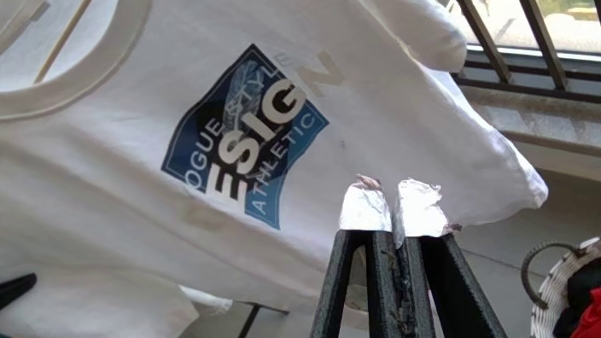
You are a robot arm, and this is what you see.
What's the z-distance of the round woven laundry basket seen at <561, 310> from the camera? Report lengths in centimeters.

roughly 97.1 cm

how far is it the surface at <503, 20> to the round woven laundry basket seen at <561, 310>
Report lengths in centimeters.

roughly 59.7 cm

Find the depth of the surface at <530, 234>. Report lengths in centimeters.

roughly 132.1 cm

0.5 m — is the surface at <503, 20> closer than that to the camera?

no

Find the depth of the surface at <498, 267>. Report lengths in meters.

roughly 1.332 m

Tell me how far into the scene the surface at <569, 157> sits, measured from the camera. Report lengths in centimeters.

roughly 117.1 cm

